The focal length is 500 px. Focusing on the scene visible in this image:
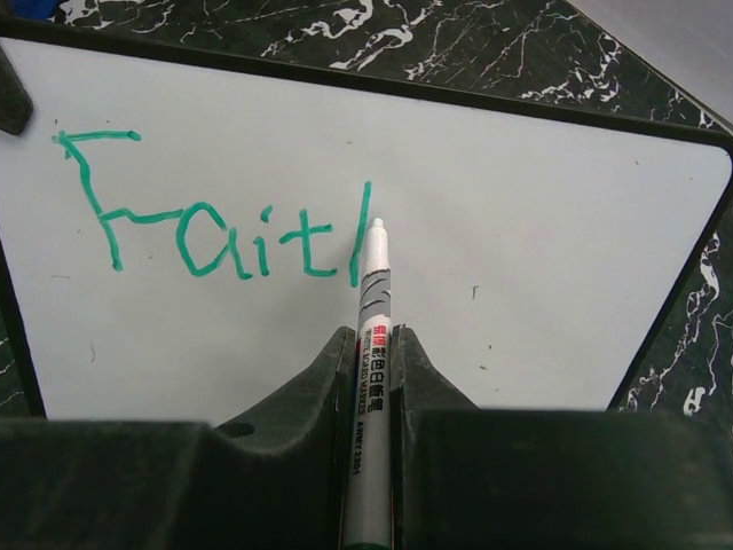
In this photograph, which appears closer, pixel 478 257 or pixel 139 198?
pixel 139 198

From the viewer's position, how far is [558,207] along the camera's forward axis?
7.83 inches

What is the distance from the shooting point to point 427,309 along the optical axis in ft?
0.719

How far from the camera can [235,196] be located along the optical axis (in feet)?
0.614

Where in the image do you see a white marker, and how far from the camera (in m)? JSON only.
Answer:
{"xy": [372, 298], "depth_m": 0.155}

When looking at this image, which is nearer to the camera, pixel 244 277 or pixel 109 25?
pixel 244 277

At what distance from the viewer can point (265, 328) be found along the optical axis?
21.8cm

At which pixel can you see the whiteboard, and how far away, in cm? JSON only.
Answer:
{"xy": [556, 264], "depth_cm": 21.2}

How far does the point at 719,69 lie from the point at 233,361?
1.795 feet

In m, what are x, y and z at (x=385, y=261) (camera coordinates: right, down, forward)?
(0.007, -0.004, 0.170)

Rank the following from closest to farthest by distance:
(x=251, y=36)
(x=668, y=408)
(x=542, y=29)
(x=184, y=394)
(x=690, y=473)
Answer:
(x=690, y=473)
(x=184, y=394)
(x=668, y=408)
(x=251, y=36)
(x=542, y=29)

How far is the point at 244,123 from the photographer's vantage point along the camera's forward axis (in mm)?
174

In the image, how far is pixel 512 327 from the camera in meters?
0.228

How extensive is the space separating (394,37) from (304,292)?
0.311 m

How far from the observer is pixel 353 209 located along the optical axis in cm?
19.3

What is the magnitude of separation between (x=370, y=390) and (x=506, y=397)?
152 mm

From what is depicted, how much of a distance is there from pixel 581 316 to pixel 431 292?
0.246 ft

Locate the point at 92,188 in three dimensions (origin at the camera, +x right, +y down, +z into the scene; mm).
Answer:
(-97, -31, 182)

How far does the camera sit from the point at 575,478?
0.030m
